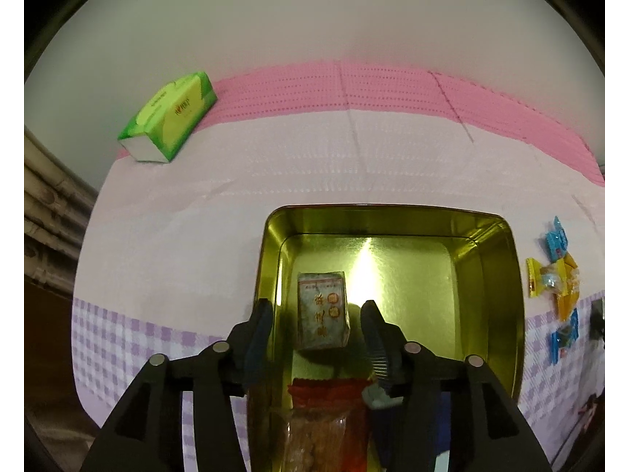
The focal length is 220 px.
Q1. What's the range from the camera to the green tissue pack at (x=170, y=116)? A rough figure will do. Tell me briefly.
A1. 0.20 meters, roughly.

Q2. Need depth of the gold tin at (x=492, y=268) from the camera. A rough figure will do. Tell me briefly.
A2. Close to 0.14 meters.

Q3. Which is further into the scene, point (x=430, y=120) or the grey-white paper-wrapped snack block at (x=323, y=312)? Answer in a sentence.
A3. I think point (x=430, y=120).

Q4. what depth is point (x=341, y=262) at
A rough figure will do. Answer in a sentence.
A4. The depth is 0.17 meters.

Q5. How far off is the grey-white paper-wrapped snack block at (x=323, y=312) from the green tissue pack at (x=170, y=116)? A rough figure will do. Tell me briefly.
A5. Around 0.29 meters, point to point.

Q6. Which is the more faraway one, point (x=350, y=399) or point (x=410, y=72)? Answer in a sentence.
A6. It would be point (x=410, y=72).

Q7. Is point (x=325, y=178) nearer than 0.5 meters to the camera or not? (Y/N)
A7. Y

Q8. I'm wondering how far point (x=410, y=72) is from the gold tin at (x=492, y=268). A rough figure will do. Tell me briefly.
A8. Somewhere around 0.33 meters.

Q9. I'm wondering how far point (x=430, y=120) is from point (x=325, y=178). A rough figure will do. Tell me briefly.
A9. Somewhere around 0.17 meters.

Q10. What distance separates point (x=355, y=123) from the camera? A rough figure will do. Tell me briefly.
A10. Roughly 0.22 meters from the viewpoint.

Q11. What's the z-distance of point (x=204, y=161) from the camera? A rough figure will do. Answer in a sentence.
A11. That's 0.23 meters.

